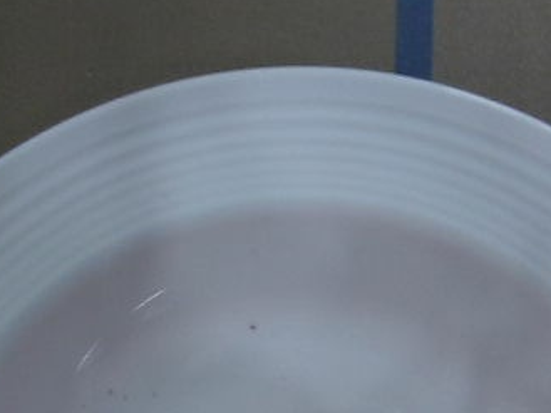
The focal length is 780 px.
depth of pixel <298, 224>: 177 mm
measured depth of pixel <503, 224>: 170 mm
depth to pixel <64, 161>: 168 mm
pixel <355, 62> camera depth: 205 mm
pixel <422, 7>-pixel <173, 315> closer to camera: Pixel <173, 315>
measured depth of pixel <437, 243>: 174 mm
